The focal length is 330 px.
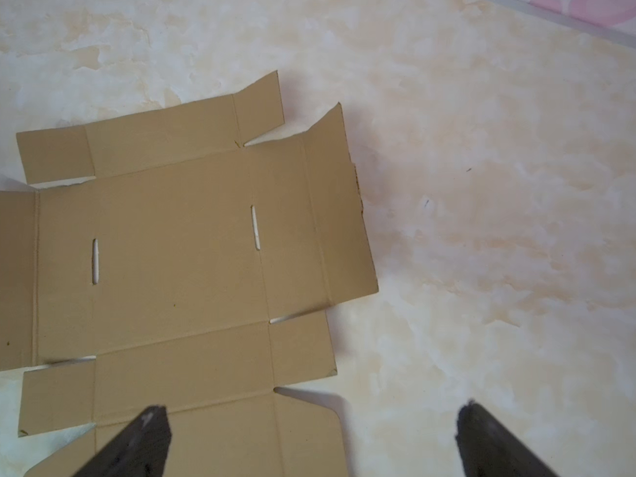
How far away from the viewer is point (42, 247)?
0.975ft

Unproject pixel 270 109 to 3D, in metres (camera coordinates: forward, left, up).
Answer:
(0.288, 0.043, 0.106)

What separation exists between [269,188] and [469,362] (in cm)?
21.4

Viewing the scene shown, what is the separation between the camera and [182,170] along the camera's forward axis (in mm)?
307

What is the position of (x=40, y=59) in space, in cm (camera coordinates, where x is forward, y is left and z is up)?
(34.6, 30.2, 18.1)

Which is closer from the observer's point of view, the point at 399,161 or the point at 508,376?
the point at 508,376

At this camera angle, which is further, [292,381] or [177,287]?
[177,287]

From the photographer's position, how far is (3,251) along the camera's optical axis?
0.921ft

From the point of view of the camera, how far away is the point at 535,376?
25.3 cm

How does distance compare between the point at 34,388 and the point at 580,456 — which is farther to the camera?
the point at 34,388

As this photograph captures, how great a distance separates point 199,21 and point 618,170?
0.423m

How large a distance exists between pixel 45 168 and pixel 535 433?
0.454 meters

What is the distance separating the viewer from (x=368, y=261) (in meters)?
0.240

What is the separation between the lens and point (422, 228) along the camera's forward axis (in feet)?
0.932

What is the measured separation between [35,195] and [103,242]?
3.38 inches

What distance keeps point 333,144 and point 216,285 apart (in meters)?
0.149

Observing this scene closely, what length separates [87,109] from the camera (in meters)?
0.329

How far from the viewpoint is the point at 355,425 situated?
0.824ft

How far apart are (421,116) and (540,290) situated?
17.2 centimetres

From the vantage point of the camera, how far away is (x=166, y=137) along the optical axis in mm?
313

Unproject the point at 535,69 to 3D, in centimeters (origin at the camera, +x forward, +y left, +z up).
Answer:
(31.5, -20.5, 14.9)
